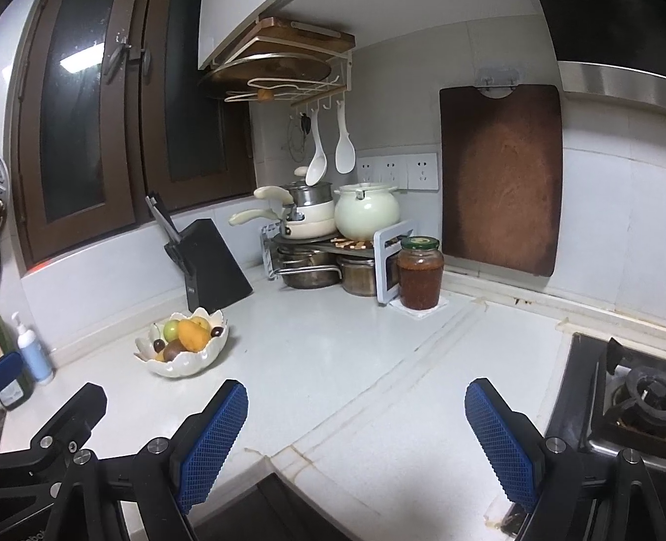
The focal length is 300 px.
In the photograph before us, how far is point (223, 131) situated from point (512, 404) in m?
0.988

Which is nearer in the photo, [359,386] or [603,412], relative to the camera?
[603,412]

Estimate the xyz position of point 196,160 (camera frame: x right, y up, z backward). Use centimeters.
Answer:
(-40.6, 33.0, -79.3)

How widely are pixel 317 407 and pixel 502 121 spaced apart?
61.7 cm

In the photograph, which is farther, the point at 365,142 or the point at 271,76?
the point at 365,142

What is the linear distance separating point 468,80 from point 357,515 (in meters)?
0.772

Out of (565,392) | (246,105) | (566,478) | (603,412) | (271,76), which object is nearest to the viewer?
(566,478)

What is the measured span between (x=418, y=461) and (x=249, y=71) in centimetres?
74.6

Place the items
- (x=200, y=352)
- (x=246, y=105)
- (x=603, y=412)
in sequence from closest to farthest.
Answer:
(x=603, y=412) < (x=200, y=352) < (x=246, y=105)

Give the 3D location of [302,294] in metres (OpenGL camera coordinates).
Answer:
(-0.080, -0.061, -0.791)

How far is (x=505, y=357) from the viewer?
0.436m

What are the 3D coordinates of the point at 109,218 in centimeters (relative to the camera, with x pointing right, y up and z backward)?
(-57.2, 14.6, -61.2)

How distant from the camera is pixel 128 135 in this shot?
62.5 cm

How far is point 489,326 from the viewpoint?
0.534 metres

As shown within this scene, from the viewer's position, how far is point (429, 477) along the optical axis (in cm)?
25.7

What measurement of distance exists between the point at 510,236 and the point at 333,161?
0.517m

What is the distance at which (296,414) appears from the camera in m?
0.380

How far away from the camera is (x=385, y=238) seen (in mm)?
622

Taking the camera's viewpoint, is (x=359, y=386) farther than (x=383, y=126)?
No

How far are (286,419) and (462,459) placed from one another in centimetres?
23.4

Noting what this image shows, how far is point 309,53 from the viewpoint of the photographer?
56.3 centimetres

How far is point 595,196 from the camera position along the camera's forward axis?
402 millimetres

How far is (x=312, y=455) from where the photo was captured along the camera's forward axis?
1.018ft
